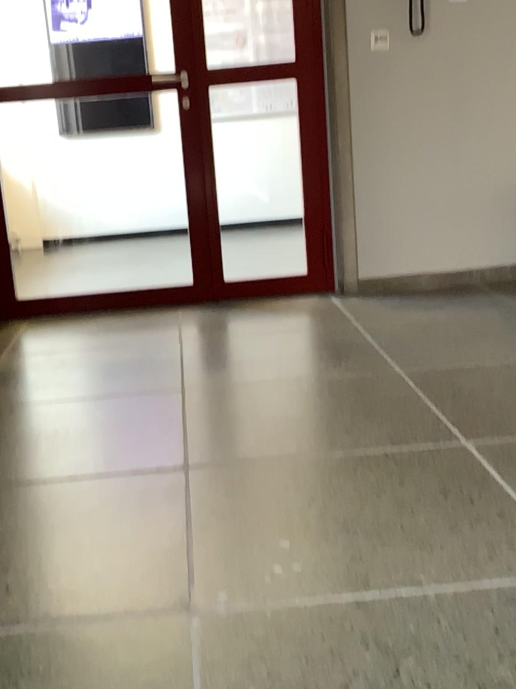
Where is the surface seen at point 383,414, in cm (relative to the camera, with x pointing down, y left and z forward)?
(20, -36, 262)

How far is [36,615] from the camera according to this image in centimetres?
168

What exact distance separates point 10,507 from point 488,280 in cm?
268

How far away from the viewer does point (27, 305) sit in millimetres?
4183

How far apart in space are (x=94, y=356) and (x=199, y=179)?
1127mm

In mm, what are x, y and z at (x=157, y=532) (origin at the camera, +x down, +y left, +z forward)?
(406, 219, 1967)

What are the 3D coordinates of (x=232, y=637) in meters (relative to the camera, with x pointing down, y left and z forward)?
(0.50, 0.04, 1.58)

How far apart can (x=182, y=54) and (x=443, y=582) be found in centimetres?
302

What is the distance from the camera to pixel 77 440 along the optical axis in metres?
2.55

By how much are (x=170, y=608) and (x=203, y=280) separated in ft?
8.80

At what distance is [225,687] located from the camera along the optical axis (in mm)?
1442

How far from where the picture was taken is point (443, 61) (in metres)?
4.10

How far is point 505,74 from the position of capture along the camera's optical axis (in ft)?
13.6

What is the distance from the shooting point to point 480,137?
4202 mm

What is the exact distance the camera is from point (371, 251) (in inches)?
169

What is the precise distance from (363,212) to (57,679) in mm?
3104

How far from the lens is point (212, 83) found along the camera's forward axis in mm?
4054

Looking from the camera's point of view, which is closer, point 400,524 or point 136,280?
point 400,524

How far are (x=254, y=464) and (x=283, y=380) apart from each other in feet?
2.29
